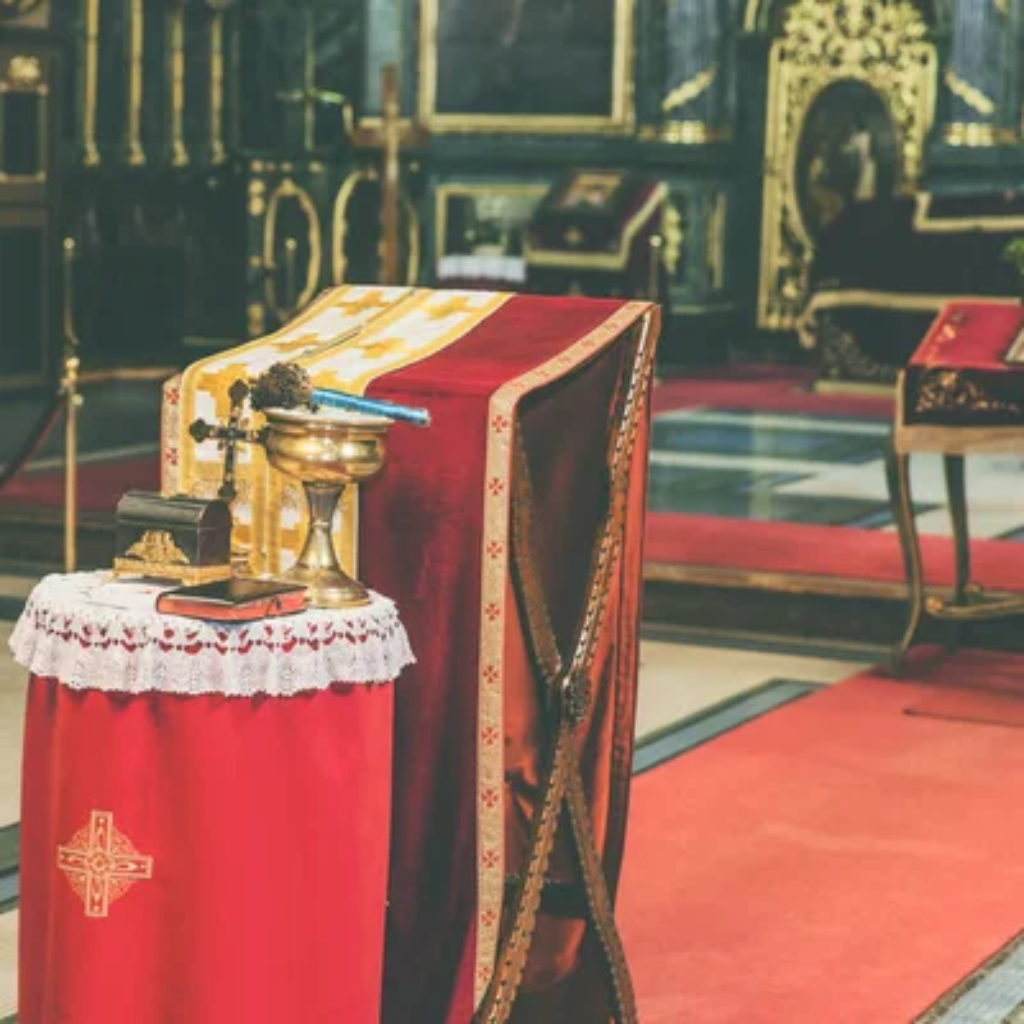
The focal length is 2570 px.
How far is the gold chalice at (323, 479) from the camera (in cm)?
382.4
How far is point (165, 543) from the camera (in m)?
3.83
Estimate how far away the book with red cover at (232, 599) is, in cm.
364.3
